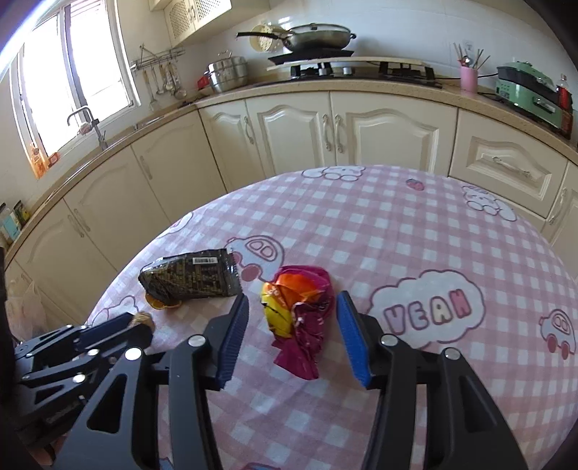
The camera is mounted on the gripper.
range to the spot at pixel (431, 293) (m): 0.13
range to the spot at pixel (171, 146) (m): 0.99
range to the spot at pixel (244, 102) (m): 0.82
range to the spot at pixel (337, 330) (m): 0.13
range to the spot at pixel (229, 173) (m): 1.26
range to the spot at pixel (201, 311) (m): 0.16
